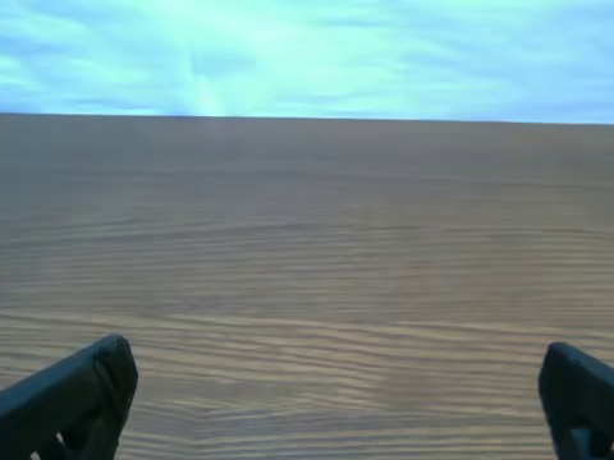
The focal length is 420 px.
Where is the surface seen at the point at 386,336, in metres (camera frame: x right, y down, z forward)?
(0.059, 0.079, 0.305)

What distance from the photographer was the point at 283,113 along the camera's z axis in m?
0.63

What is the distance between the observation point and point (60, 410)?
0.08 metres

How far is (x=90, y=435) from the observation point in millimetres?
88

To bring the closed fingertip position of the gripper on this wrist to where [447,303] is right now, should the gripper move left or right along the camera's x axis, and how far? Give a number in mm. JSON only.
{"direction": "right", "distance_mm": 105}

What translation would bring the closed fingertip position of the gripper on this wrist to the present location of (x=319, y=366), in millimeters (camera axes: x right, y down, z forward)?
(2, 63, 190)

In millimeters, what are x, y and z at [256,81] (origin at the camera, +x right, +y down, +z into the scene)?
(-71, -211, 602)

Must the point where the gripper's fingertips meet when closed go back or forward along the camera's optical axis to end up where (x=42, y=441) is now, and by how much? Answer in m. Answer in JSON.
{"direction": "back", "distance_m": 0.027}

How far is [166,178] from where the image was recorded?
1.669 ft

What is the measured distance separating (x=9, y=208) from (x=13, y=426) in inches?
19.38

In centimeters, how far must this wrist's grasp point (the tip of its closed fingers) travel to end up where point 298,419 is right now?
18.0

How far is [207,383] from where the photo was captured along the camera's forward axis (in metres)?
0.28

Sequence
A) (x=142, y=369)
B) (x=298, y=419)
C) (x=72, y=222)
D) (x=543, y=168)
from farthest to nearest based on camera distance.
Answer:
(x=543, y=168) → (x=72, y=222) → (x=142, y=369) → (x=298, y=419)

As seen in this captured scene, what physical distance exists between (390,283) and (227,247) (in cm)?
15.7

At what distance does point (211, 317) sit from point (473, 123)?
46.3 cm

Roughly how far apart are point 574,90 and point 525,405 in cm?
49.6

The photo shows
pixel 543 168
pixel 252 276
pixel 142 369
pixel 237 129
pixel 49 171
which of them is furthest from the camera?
pixel 237 129

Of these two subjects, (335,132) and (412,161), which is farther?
(335,132)

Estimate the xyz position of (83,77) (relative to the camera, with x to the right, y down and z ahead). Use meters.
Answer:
(-0.321, -0.221, 0.627)

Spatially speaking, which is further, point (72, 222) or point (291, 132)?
point (291, 132)

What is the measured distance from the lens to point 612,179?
456 millimetres

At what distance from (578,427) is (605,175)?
494 millimetres

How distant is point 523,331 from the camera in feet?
0.98

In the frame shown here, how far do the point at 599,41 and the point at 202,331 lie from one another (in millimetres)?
598

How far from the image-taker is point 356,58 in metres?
0.57

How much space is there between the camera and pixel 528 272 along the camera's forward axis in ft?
1.14

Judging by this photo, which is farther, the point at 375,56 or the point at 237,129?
the point at 237,129
